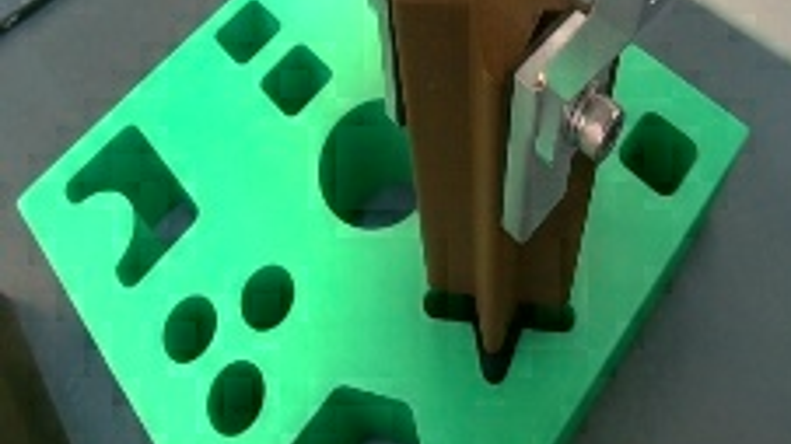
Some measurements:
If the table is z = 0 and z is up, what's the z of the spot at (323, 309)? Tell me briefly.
Its height is 0.049 metres.
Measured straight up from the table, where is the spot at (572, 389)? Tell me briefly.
It's 0.049 metres up.
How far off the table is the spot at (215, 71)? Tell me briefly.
Its height is 0.049 metres.
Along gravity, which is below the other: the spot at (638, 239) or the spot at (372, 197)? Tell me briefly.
It's the spot at (372, 197).
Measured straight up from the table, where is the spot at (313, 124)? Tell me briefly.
Its height is 0.049 metres.
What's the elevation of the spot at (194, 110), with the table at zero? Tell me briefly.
Its height is 0.049 metres.
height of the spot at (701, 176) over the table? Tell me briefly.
Its height is 0.049 metres.
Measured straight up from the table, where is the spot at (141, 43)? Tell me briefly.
Its height is 0.000 metres.
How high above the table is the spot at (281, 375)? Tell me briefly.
It's 0.049 metres up.
